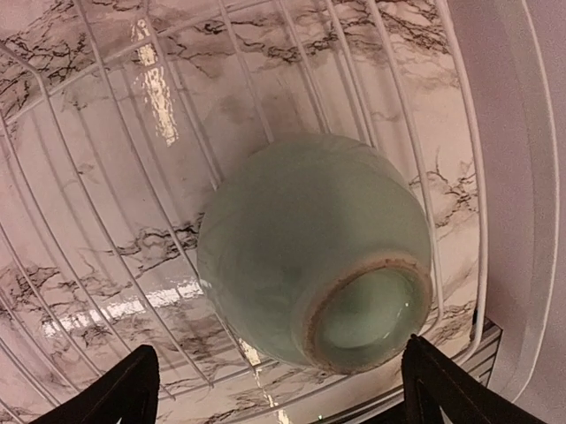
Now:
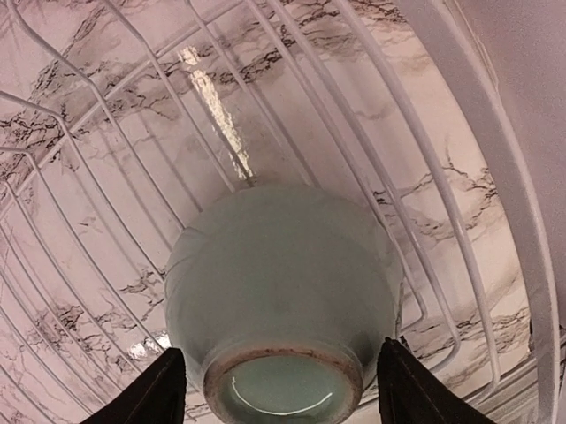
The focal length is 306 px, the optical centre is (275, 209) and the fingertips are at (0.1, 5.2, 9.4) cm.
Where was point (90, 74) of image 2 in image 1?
[126, 9]
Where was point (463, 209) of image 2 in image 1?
[439, 209]
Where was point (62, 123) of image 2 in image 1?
[76, 53]
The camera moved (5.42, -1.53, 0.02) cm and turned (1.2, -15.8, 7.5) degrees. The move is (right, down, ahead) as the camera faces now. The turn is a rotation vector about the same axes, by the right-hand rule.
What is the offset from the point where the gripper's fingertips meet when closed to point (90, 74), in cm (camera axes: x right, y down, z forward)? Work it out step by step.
In image 1: (126, 9)
Lens distortion: noticeable, but triangulation still works here
Without the rotation = (126, 9) rotated by (-1.2, 15.8, -7.5) degrees = (200, 50)
Parallax in x = 200 - 90 = 110 px
Pixels from centre = 200 - 275 = -75 px
Depth = (focal length * move right - pixels from centre * move ahead) / parallax = (306 * 5.42 - (-75) * 0.02) / 110 = (1658.52 - (-1.5)) / 110 = 1660.02 / 110 = 15.1 cm
Right of the camera ~ -11.4 cm
Down from the camera ~ -8.3 cm
From the fingertips = (right, down, depth) - fingertips = (-11.4, -8.3, 15.1) - (0.1, 5.2, 9.4) = (-11.5, -13.5, 5.7) cm
Is that point where the fingertips would close? no
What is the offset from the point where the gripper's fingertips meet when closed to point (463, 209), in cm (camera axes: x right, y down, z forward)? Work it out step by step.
In image 1: (439, 209)
Lens distortion: noticeable, but triangulation still works here
Without the rotation = (439, 209) rotated by (-1.2, 15.8, -7.5) degrees = (569, 184)
Parallax in x = 569 - 463 = 106 px
Pixels from centre = 569 - 275 = 294 px
Depth = (focal length * move right - pixels from centre * move ahead) / parallax = (306 * 5.42 - 294 * 0.02) / 106 = (1658.52 - 5.88) / 106 = 1652.64 / 106 = 15.6 cm
Right of the camera ~ 11.1 cm
Down from the camera ~ 0.0 cm
From the fingertips = (right, down, depth) - fingertips = (11.1, 0.0, 15.6) - (0.1, 5.2, 9.4) = (11.0, -5.2, 6.2) cm
Is that point where the fingertips would close? no
